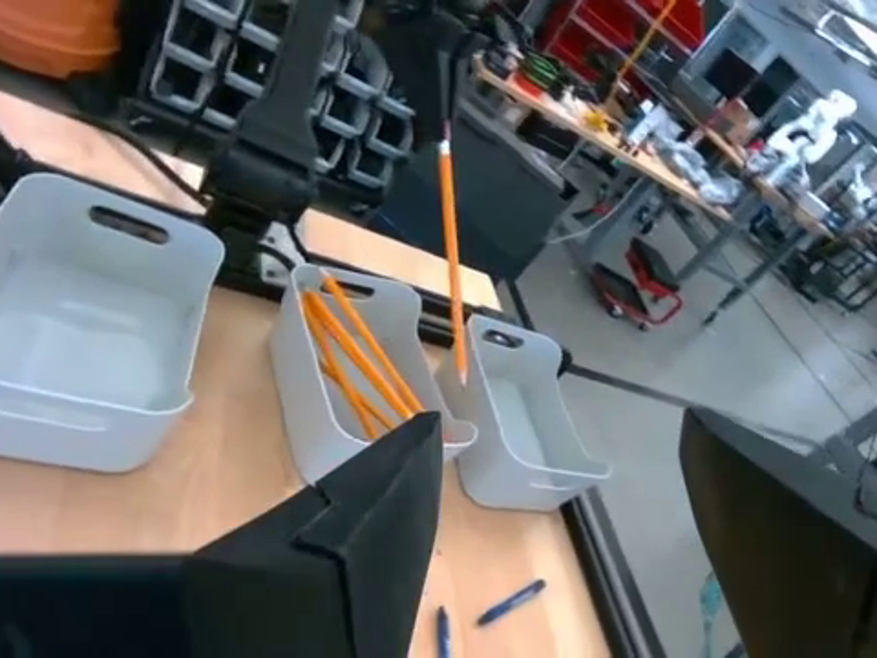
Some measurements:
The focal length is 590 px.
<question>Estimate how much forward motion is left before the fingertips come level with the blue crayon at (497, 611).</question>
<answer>0.287 metres.</answer>
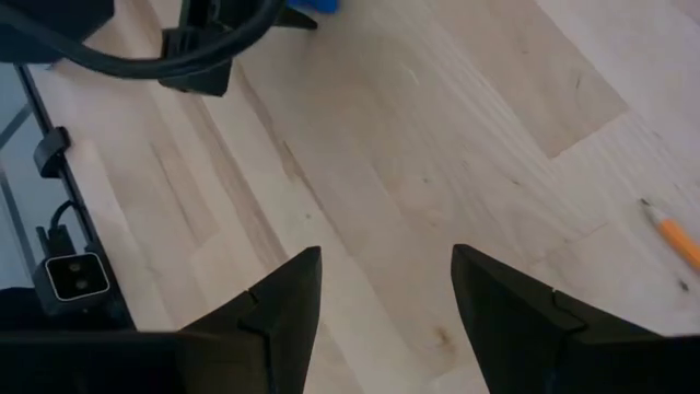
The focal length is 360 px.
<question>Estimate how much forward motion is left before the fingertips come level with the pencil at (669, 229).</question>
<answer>0.071 metres.</answer>
